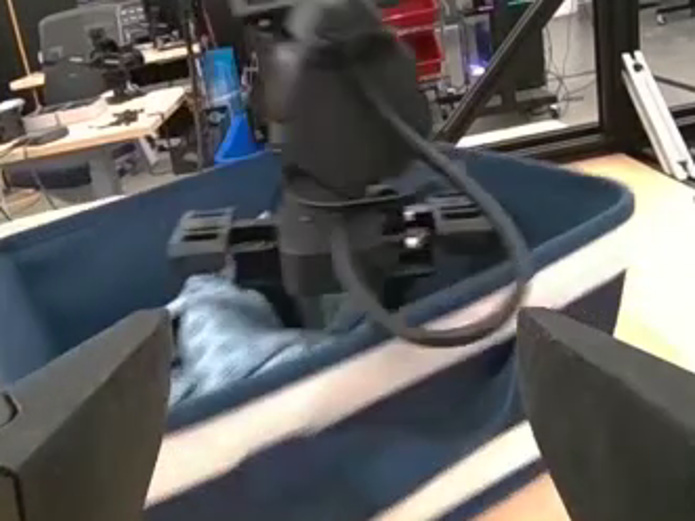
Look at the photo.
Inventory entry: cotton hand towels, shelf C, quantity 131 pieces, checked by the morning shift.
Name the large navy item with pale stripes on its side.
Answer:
A fabric basket
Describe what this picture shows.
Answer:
A black robot arm reaches into a navy and white fabric bin holding light blue cloth, seen between two dark gripper fingers in a cluttered workspace with desks behind.
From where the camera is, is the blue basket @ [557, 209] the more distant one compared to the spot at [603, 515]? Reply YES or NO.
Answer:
YES
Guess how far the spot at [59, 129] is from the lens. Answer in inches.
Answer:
81.8 inches
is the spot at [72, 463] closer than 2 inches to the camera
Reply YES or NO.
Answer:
NO
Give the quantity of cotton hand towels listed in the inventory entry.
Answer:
The entry lists 131 pieces.
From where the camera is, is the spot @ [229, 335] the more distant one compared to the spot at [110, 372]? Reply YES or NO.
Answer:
YES
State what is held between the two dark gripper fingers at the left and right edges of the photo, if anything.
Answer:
Nothing
